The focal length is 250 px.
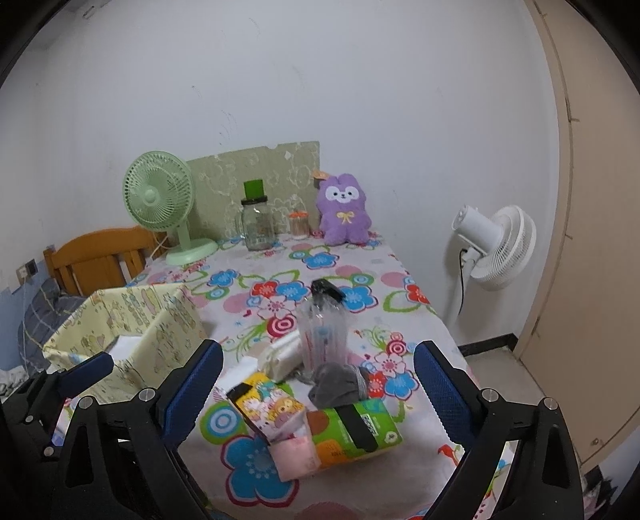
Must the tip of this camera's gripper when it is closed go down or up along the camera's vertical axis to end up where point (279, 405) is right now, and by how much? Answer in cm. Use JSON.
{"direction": "down", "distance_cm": 8.7}

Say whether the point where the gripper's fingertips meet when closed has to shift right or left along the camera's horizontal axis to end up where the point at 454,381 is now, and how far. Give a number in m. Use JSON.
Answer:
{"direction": "right", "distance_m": 0.049}

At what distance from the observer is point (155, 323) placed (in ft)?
0.704

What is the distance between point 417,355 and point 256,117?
2.493 ft

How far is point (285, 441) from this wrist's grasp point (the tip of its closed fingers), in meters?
0.131

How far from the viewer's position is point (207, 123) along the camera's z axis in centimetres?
61.3

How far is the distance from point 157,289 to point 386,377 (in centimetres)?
31.7

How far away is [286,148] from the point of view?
66.9cm

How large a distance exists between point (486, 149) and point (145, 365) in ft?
3.447

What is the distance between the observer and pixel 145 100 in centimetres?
53.6

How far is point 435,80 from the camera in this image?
552 mm

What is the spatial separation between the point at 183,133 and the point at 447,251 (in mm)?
1012

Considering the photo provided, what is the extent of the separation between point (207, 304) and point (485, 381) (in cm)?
125.9

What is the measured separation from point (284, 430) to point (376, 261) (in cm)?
42.2

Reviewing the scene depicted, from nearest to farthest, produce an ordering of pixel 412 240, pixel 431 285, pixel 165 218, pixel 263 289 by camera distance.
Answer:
pixel 263 289 → pixel 165 218 → pixel 412 240 → pixel 431 285

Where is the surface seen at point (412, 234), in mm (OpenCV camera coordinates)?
(323, -136, 795)

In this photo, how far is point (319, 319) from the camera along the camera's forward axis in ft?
0.719

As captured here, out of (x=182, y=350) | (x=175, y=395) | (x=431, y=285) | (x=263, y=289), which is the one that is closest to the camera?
(x=175, y=395)

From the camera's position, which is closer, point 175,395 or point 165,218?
point 175,395

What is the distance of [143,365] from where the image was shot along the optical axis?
0.178 m

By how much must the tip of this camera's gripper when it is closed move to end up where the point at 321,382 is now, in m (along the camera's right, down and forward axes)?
(0.002, 0.064, 0.085)

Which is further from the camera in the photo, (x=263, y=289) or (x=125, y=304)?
(x=263, y=289)

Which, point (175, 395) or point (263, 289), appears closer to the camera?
point (175, 395)

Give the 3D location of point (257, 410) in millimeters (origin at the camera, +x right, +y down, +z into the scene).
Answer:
(-58, 131, 205)

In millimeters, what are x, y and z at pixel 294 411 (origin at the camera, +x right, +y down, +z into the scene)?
(-22, 127, 202)

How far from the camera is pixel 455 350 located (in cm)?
27.7

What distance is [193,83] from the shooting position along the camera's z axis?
53.9cm
